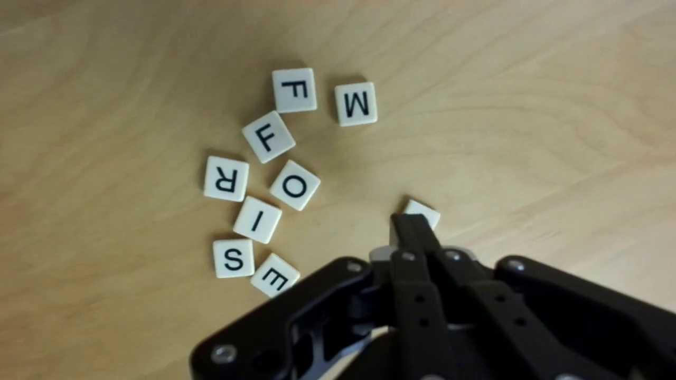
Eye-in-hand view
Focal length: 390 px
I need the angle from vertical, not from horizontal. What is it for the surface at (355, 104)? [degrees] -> 89
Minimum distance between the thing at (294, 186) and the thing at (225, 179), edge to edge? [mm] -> 12
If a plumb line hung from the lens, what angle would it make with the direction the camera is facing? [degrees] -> 14
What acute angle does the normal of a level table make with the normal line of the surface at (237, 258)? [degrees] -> 0
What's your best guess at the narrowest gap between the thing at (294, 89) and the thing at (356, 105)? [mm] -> 9
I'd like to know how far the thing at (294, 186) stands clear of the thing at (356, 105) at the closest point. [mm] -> 27
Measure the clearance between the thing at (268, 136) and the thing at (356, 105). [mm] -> 23
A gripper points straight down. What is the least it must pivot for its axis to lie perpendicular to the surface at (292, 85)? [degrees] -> 2
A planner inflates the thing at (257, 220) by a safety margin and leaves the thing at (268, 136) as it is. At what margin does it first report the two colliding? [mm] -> 18
